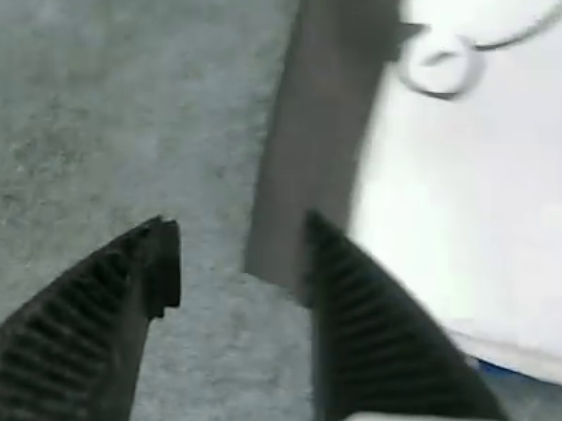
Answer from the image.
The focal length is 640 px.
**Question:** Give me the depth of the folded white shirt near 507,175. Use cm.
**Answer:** ~23.3 centimetres.

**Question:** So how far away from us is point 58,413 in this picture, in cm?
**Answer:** ~8.4 centimetres.

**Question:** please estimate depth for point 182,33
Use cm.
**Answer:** ~24.5 centimetres.

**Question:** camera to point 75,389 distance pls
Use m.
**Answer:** ~0.089 metres.

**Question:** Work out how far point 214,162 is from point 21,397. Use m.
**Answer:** ~0.175 metres.

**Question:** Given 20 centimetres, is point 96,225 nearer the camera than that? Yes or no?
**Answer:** No.

